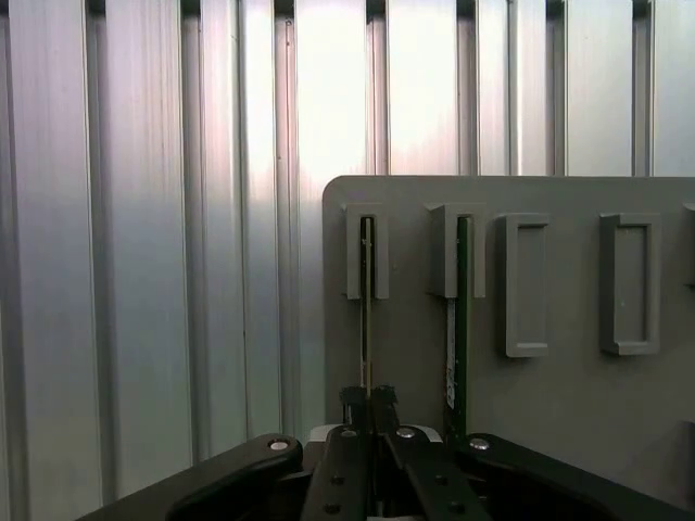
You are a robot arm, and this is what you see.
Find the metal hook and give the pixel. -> This photo doesn't show any metal hook.
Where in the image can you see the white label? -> x=451, y=350
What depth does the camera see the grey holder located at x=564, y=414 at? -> about 18.3 cm
